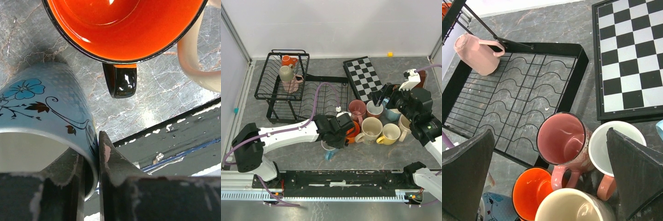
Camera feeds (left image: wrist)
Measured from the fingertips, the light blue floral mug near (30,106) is 59 millimeters away.
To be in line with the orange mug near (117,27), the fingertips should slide 21 millimeters right.
